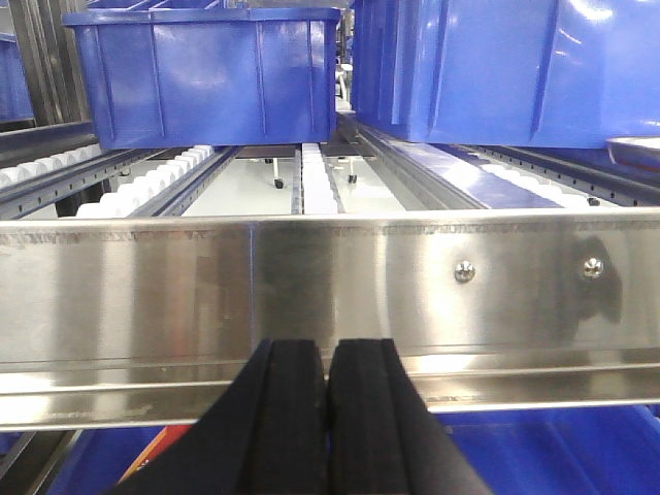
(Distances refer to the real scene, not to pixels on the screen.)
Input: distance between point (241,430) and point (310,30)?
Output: 63.4 centimeters
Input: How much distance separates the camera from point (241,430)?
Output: 7.7 centimeters
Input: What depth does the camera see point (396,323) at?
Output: 23.1 centimeters
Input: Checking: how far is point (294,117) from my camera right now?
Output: 69.8 centimeters
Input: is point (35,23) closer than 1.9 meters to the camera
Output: Yes
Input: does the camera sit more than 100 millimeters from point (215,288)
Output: Yes
